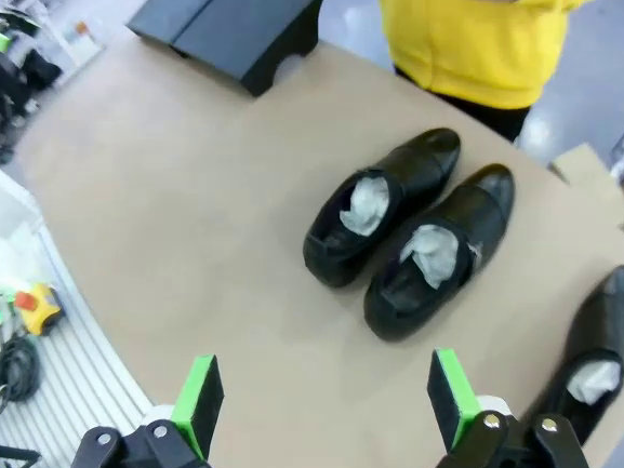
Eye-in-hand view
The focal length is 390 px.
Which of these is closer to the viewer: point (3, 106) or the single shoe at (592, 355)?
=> the single shoe at (592, 355)
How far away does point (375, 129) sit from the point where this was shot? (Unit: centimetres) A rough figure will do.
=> 56cm
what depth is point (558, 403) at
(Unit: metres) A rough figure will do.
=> 0.30m
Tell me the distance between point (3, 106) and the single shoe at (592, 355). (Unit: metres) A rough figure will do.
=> 3.37m
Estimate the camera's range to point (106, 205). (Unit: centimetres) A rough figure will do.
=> 59cm
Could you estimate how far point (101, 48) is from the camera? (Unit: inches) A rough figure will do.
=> 97in
